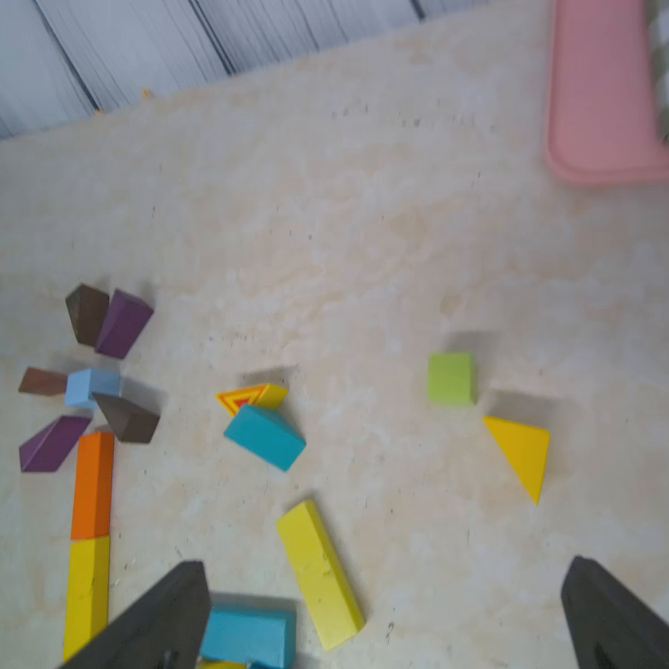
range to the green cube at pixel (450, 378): 9.8 inches
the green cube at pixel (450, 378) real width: 1.3 inches
